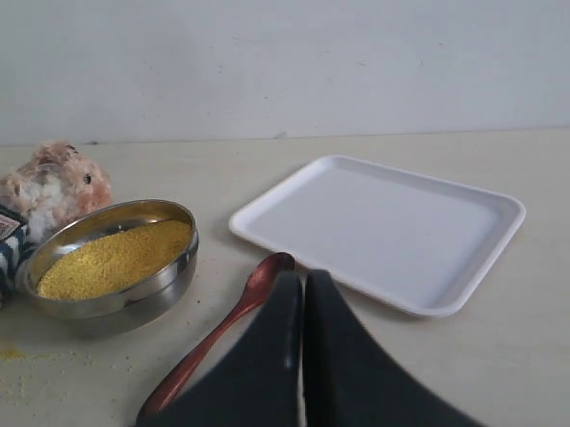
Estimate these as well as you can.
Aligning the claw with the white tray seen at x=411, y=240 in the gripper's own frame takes 10.5 centimeters right and 14.4 centimeters down.
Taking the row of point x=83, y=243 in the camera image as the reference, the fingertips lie below it.
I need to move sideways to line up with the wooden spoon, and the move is 3.7 centimeters left.
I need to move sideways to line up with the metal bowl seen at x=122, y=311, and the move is 13.5 centimeters left.
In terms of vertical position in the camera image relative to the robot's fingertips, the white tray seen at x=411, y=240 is further up.
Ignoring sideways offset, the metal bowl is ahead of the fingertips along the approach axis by 20.2 centimeters.
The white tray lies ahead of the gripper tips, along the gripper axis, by 30.3 centimeters.
